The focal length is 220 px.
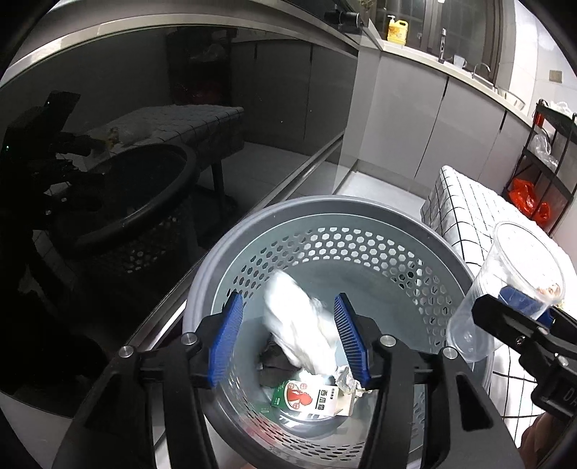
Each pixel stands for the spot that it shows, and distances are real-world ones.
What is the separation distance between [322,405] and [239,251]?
26.3cm

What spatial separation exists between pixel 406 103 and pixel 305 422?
1263 millimetres

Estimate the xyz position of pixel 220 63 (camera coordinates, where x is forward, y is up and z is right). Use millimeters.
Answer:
(145, 162, -63)

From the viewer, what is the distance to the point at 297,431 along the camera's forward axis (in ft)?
0.77

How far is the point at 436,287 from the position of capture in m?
0.21

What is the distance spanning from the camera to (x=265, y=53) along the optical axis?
183 mm

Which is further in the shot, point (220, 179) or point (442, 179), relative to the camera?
point (442, 179)

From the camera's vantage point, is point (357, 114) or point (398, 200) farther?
point (398, 200)

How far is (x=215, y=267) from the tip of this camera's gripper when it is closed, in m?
0.06

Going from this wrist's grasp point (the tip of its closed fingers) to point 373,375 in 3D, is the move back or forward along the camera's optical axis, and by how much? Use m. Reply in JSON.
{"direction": "back", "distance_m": 0.069}

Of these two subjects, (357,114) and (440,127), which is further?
(440,127)

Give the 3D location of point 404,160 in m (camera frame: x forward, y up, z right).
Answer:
(1.044, 0.446, 0.634)

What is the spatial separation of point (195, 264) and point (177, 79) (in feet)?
0.66

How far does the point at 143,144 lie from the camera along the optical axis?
0.13 meters

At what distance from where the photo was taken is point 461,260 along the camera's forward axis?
0.587ft

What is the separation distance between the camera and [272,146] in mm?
301

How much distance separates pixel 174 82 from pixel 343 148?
71.5cm

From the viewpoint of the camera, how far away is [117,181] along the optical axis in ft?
0.41

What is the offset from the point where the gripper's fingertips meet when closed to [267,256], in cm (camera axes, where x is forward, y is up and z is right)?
(10.6, 1.9, -2.4)

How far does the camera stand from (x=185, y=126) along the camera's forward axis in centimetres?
15.7

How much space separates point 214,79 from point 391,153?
1157mm

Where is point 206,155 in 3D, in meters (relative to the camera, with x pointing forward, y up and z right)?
(0.200, 0.086, -0.083)

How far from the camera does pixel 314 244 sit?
0.26 metres

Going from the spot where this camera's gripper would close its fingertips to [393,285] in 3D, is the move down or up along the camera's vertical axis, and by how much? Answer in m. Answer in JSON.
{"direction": "down", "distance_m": 0.024}

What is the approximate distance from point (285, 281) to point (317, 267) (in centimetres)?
5.7

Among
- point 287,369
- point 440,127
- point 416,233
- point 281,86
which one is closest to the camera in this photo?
point 416,233

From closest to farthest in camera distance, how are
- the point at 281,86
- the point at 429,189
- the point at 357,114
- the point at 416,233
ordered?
1. the point at 416,233
2. the point at 281,86
3. the point at 357,114
4. the point at 429,189
